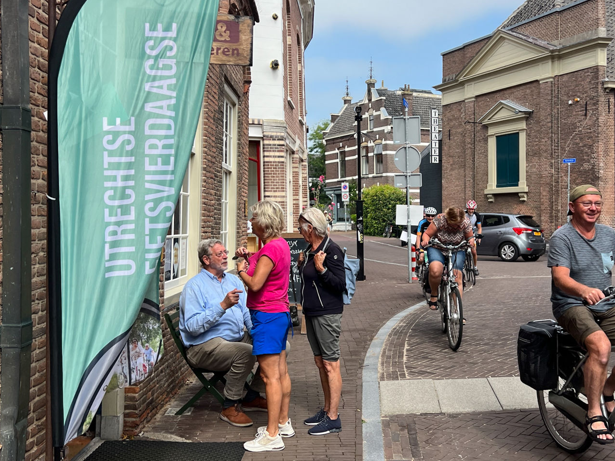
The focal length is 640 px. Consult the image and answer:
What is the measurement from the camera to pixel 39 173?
3.62m

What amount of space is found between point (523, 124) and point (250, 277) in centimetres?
2337

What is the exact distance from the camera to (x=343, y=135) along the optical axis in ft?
192

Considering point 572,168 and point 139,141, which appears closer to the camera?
point 139,141

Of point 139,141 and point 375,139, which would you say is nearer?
point 139,141

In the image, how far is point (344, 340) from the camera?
27.1 feet

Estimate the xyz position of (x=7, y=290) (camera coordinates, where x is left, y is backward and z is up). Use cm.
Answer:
(152, -337, -30)

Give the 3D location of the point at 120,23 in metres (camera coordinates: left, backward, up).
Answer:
(0.94, -3.29, 1.05)

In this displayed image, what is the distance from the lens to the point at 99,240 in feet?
10.6

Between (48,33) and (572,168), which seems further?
(572,168)

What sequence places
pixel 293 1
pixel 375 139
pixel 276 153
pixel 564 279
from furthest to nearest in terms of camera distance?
pixel 375 139 → pixel 293 1 → pixel 276 153 → pixel 564 279

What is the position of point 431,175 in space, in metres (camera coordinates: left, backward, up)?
(-7.12, -35.93, 3.16)

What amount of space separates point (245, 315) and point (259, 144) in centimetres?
1139

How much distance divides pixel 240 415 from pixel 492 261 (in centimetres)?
1651

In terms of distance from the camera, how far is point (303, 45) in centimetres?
2394

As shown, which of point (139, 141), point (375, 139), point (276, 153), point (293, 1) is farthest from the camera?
point (375, 139)

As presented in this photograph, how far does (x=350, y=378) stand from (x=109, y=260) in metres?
3.66

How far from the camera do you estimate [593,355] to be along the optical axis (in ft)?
12.2

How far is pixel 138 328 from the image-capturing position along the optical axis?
12.1ft

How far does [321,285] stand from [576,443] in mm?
2052

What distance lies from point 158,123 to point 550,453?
332 centimetres

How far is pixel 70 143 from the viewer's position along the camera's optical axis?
10.4ft

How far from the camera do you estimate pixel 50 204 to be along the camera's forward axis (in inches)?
123
